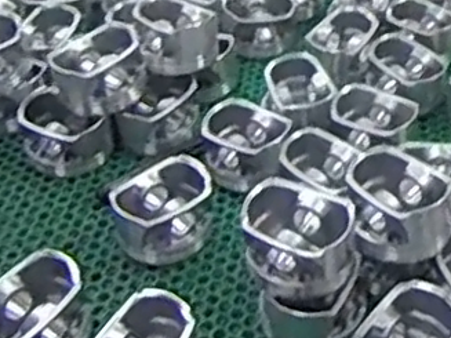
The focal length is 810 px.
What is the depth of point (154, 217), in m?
0.61
